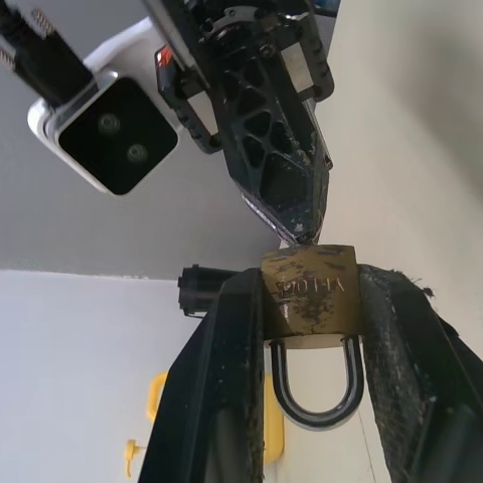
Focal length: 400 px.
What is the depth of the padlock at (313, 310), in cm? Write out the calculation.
True size ≈ 4.4 cm
Opposite edges: (311, 245), (317, 429)
Apparent size = sqrt((317 - 311)^2 + (429 - 245)^2) = 184 px
Distance from the camera = focal length * true size / apparent size = 400 * 4.4 / 184 = 9.6 cm
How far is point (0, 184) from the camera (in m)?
0.701
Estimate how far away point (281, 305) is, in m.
0.092
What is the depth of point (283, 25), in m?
0.126
